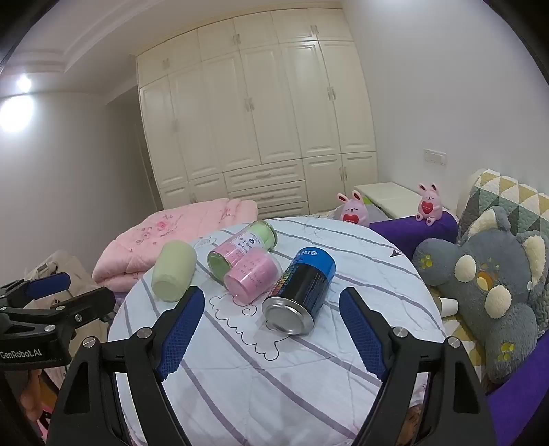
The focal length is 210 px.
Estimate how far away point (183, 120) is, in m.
1.82
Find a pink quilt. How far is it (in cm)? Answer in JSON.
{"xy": [132, 254], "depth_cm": 92.8}
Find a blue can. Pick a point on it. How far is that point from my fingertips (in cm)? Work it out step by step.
Where the fingertips would meet: at (272, 293), depth ≈ 12.9 cm
Blue can: at (292, 305), depth ≈ 21.7 cm
Ahead = object depth - fingertip depth = 21.7 - 12.9 = 8.8 cm
Right of the fingertips ≈ 2.2 cm
Down from the fingertips ≈ 3.9 cm
Distance = √(ahead² + right² + down²) = √(8.8² + 2.2² + 3.9²) = 9.9 cm
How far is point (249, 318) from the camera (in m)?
0.28
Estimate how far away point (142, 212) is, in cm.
305.3
